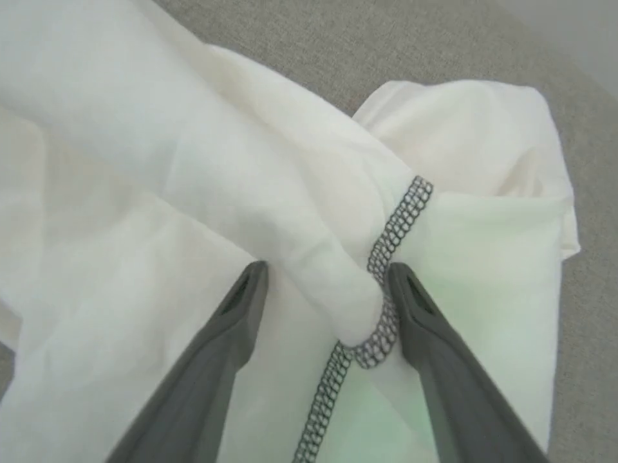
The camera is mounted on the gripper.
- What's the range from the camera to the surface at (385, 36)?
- 0.194 meters
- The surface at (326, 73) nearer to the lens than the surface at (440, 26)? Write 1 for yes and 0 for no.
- 1
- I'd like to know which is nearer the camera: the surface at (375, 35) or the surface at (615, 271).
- the surface at (375, 35)
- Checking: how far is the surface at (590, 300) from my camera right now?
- 0.209 meters
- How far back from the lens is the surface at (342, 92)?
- 0.177 meters
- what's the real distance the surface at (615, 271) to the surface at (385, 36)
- 0.243 meters
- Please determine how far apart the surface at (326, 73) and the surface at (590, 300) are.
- 0.238 meters
